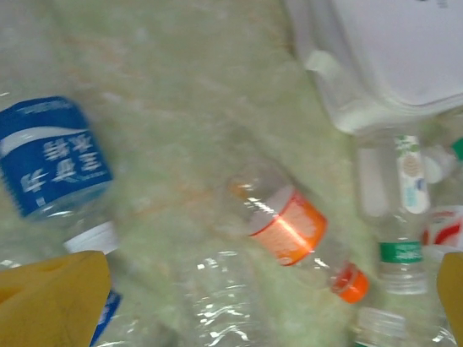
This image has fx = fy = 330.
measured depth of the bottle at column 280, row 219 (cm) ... 26.2
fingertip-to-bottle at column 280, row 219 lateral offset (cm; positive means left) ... -0.6
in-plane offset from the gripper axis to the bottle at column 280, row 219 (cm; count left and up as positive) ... -0.6, -10.7
